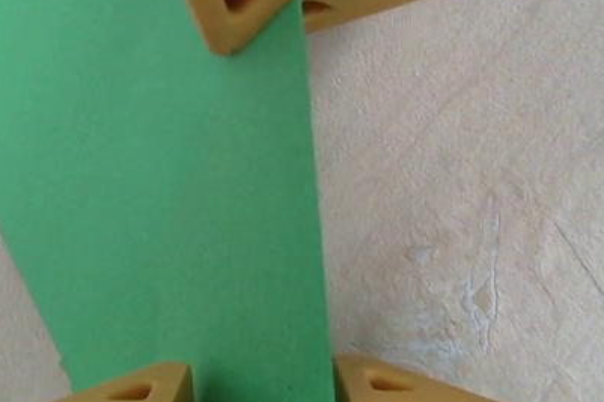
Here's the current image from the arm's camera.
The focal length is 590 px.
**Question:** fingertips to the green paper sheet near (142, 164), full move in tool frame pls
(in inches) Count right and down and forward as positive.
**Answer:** (-0.9, -0.9, 1.2)

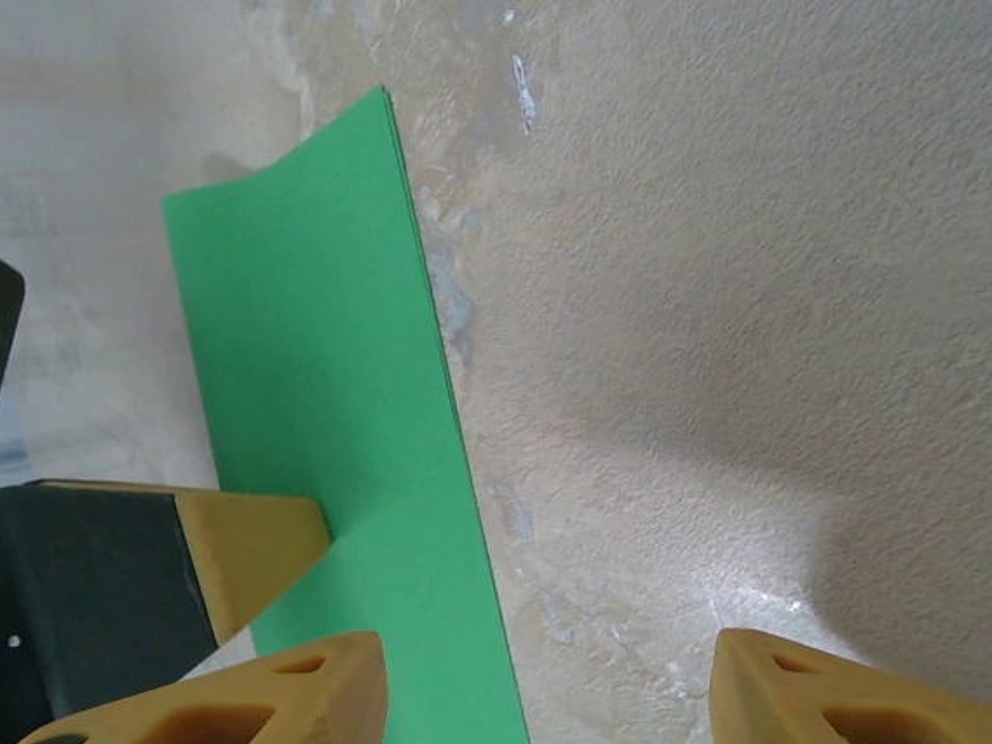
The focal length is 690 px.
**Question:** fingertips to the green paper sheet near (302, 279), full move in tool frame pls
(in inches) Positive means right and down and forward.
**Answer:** (-2.5, -1.0, 4.0)

